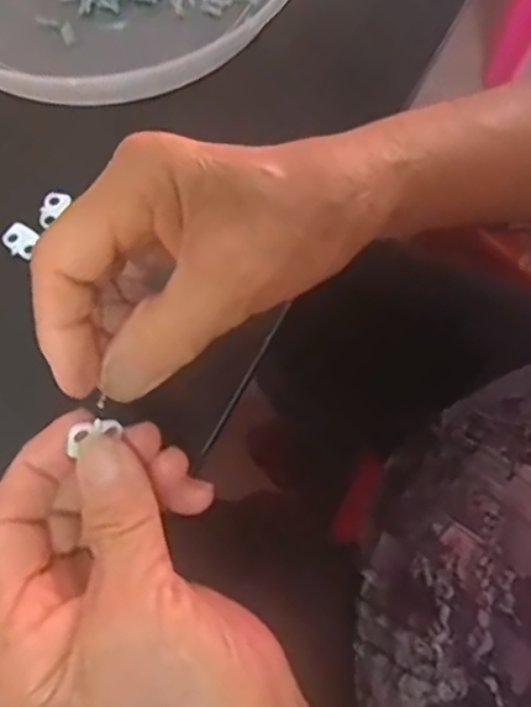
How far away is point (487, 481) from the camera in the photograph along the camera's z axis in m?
0.366

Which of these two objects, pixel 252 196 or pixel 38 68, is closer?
pixel 252 196

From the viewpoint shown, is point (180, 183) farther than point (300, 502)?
No

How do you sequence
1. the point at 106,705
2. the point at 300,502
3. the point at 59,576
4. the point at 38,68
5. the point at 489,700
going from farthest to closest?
the point at 300,502 > the point at 38,68 > the point at 489,700 > the point at 59,576 > the point at 106,705

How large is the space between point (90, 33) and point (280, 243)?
0.227 metres

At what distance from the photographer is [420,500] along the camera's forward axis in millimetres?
417

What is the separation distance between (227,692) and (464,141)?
18.2 centimetres

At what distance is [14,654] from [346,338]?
0.454 metres

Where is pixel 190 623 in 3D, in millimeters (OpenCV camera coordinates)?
(-21, 75, 212)

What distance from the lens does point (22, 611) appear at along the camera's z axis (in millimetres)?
209

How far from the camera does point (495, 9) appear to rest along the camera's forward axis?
1339mm

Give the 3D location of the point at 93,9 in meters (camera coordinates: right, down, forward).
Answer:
(-0.092, -0.185, 0.364)

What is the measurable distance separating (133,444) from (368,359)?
411 millimetres

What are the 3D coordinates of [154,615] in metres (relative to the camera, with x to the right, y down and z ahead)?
(-0.031, 0.071, 0.208)

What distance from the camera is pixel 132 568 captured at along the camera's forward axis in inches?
8.40

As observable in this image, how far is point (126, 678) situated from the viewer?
0.676 feet

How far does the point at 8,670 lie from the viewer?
8.12 inches

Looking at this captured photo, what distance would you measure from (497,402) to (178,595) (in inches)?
11.26

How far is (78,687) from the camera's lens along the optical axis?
8.04 inches

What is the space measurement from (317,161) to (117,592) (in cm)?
14.0

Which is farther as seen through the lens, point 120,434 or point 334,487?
point 334,487

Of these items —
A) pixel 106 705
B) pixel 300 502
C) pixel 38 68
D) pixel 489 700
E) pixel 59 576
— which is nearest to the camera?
pixel 106 705

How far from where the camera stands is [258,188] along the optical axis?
0.689 feet
